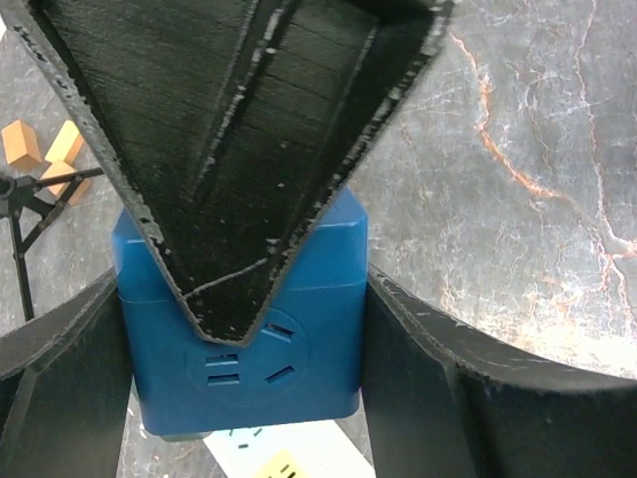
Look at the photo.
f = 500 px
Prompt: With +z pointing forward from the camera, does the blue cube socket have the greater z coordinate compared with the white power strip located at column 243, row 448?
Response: No.

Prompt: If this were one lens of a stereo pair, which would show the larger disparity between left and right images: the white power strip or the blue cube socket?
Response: The blue cube socket.

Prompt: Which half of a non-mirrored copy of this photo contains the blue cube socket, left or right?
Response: Left.

